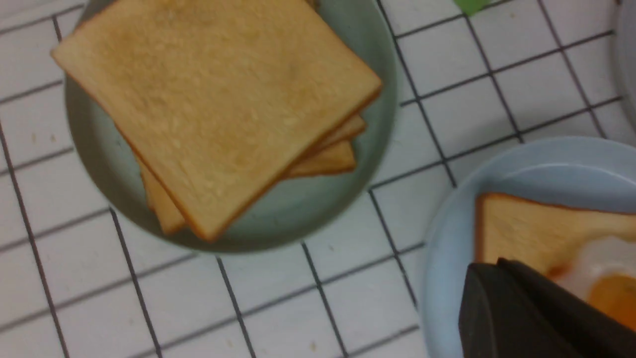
How far is the spot at pixel [518, 258] from me, looking through this camera? Answer in inches. Number only.
9.4
Is it the spot at pixel [151, 63] or the spot at pixel [237, 276] that's farther from the camera?
spot at pixel [237, 276]
nearer the camera? the spot at pixel [185, 31] or the spot at pixel [63, 155]
spot at pixel [185, 31]
what depth is the spot at pixel [596, 244] at
Answer in inches. Number only.
9.4
The spot at pixel [126, 330] — depth? Answer in inches. Number only.
9.9
Based on this photo, what's the distance between the spot at pixel [518, 258] and the spot at pixel [185, 31]? Answer in inches. Number only.
8.1
